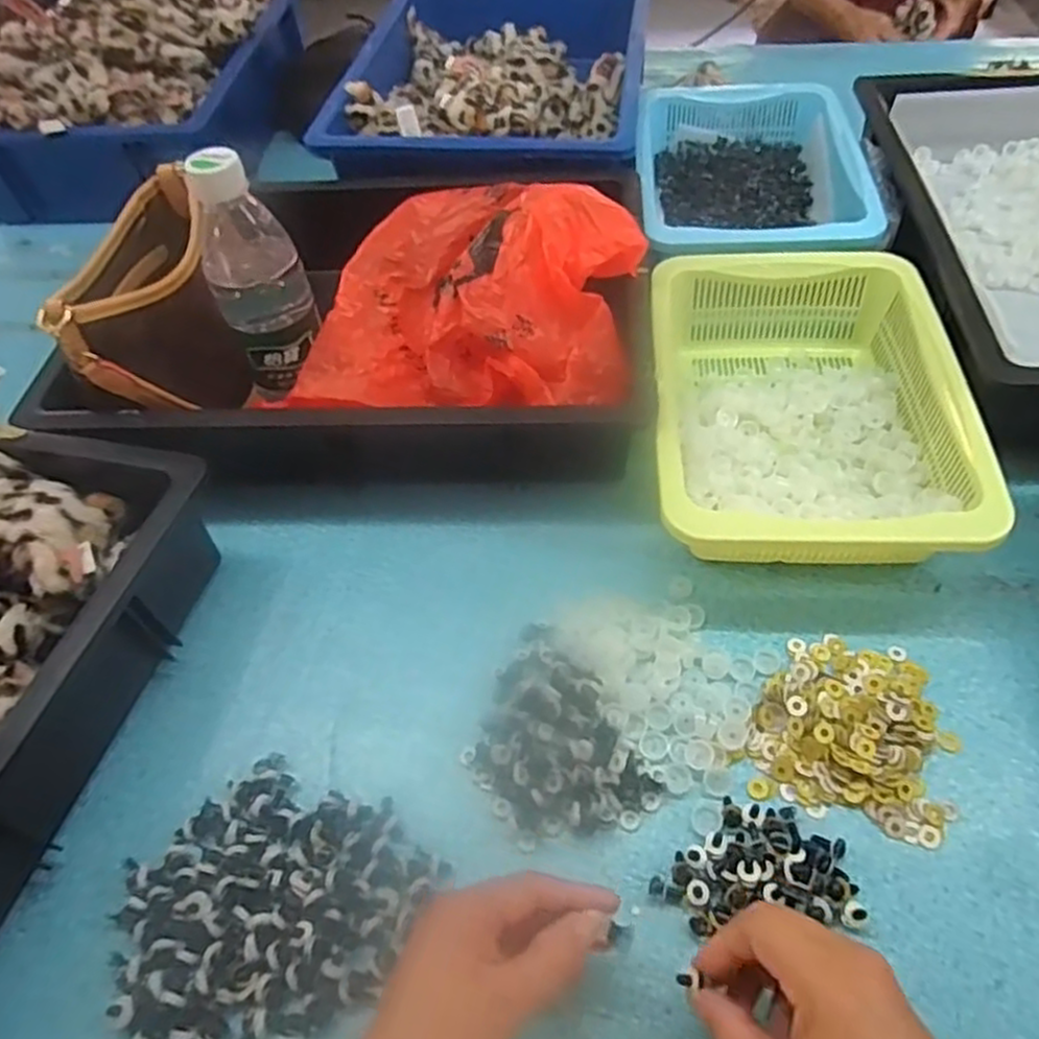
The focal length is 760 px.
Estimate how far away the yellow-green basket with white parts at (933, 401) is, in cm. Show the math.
Endpoints: (655, 469), (1003, 471)
True span ≈ 25.8 cm
Span in the image = sqrt((1003 - 655)^2 + (471 - 469)^2) = 348 px
Distance = focal length * true span / span in the image = 760 * 25.8 / 348 = 56.3 cm
